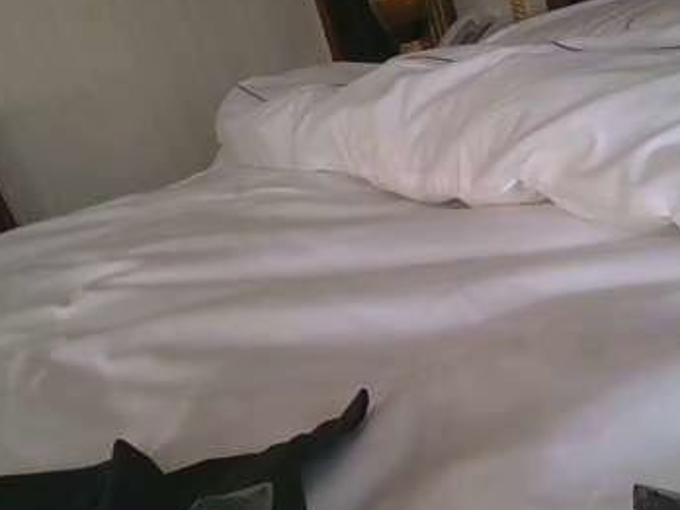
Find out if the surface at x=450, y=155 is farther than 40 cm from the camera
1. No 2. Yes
2
